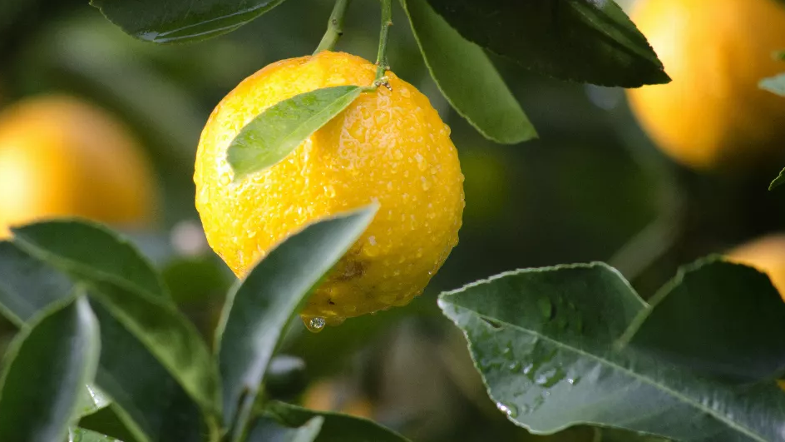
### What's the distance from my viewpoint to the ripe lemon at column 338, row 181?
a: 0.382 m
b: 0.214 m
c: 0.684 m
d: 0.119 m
a: 0.382 m

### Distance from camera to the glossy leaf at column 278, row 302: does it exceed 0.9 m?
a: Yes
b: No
b: No

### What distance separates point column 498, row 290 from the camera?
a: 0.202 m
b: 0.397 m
b: 0.397 m

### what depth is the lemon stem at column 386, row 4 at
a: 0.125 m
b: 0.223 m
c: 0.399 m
c: 0.399 m

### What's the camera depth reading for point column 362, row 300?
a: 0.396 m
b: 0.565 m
a: 0.396 m

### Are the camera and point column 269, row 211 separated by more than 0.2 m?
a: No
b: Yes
b: Yes

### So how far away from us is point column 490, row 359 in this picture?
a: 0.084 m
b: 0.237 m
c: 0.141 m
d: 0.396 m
d: 0.396 m

